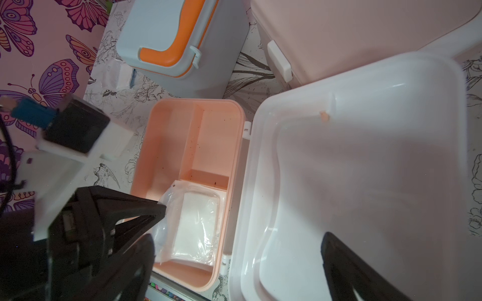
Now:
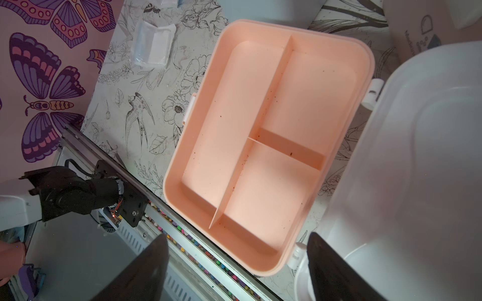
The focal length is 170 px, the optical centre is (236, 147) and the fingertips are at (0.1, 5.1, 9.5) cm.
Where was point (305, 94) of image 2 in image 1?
[215, 137]
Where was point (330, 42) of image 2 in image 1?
[219, 104]
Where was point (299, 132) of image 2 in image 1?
[215, 165]
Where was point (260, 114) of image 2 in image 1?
[186, 160]
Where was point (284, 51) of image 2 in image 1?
[194, 114]
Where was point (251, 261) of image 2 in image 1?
[193, 282]
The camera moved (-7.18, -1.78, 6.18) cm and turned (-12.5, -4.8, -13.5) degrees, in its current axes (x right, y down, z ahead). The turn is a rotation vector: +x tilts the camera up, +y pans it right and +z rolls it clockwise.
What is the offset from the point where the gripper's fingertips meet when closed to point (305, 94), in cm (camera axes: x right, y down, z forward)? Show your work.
Match in image 1: (215, 137)
Lens distortion: small
With the camera's turn undone = (215, 137) rotated by (12.5, 4.8, 13.5) degrees = (236, 96)
Disparity in x = 236 − 305 = -69 px
Pixels from centre = 236 − 236 = 0 px
Depth = (focal length × move right − pixels from centre × move ahead) / disparity = (170 × (-7.18) − 0 × 6.18) / (-69) = (-1220.6 − 0) / (-69) = -1220.6 / (-69) = 17.7 cm
Right of the camera ≈ 7.3 cm
Down from the camera ≈ -5.2 cm
From the fingertips = (right, down, depth) − fingertips = (7.3, -5.2, 17.7) − (0.1, 5.1, 9.5) = (7.2, -10.3, 8.2) cm
If I closed now, would that point be between the fingertips? no
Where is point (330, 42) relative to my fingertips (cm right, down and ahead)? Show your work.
Match in image 1: (219, 104)
Lens distortion: small
With the camera's turn undone = (219, 104) rotated by (12.5, 4.8, 13.5) degrees = (248, 61)
Disparity in x = 248 − 330 = -82 px
Pixels from centre = 248 − 236 = 12 px
Depth = (focal length × move right − pixels from centre × move ahead) / disparity = (170 × (-7.18) − 12 × 6.18) / (-82) = (-1220.6 − 74.16) / (-82) = -1294.76 / (-82) = 15.8 cm
Right of the camera ≈ 8.9 cm
Down from the camera ≈ -9.2 cm
From the fingertips = (right, down, depth) − fingertips = (8.9, -9.2, 15.8) − (0.1, 5.1, 9.5) = (8.8, -14.3, 6.3) cm
If I closed now, would that point be between the fingertips? no
